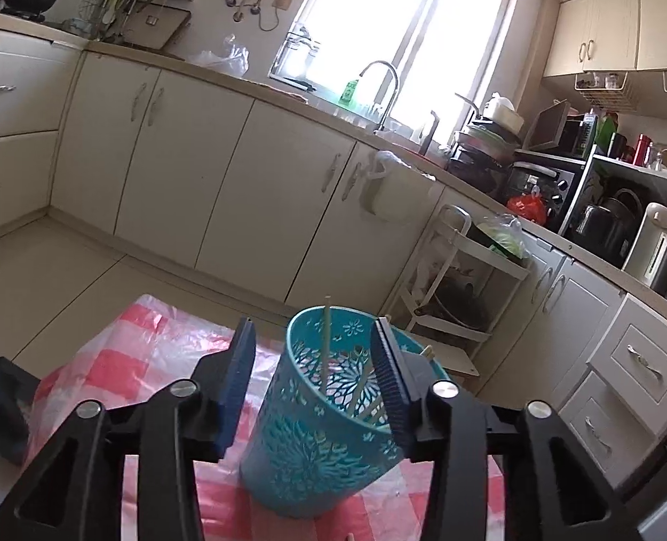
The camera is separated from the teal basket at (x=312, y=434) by 6.8 inches.
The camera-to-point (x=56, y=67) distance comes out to 26.1 inches.
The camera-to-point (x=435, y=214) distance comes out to 46.0 inches.
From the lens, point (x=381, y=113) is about 60.2 inches away.
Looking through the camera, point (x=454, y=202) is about 46.1 inches away.
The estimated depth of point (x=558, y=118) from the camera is 45.8 inches.
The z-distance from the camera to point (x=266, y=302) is 49.9 inches.
